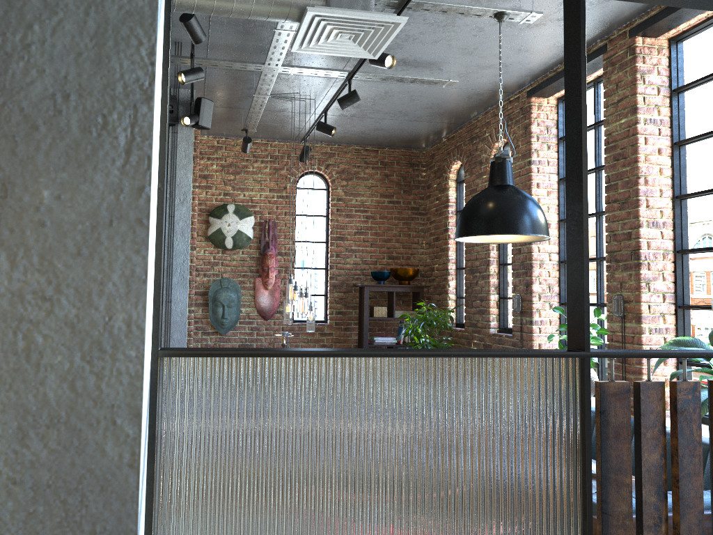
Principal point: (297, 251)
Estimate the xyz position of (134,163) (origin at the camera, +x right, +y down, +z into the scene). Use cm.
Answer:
(-22, -12, 81)

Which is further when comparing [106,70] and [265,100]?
[265,100]

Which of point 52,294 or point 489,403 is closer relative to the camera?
point 52,294

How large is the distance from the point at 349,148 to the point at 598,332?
12.1ft

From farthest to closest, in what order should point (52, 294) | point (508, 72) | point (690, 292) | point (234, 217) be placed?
point (234, 217) → point (508, 72) → point (690, 292) → point (52, 294)

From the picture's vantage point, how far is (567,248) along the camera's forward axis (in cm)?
110

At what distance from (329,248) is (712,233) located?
4.08m

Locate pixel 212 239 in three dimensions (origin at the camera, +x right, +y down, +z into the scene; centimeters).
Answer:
(-95, -14, 679)

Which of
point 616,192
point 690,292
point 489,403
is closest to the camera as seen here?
point 489,403

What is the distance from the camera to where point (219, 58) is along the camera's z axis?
15.4 feet

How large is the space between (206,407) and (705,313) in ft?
12.2

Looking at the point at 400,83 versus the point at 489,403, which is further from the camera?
the point at 400,83

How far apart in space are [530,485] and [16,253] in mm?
876

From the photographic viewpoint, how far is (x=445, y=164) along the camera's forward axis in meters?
6.74

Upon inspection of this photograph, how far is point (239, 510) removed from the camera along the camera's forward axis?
37.0 inches

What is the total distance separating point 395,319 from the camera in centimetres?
718

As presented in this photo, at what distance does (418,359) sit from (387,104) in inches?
198

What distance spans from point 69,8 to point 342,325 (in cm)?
642

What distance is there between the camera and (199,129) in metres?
5.42

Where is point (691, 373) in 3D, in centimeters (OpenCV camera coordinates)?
(239, 74, 373)

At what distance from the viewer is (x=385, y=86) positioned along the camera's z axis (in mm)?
5239

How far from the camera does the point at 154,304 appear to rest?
36.5 inches

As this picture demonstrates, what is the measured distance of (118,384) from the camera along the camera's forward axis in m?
0.79
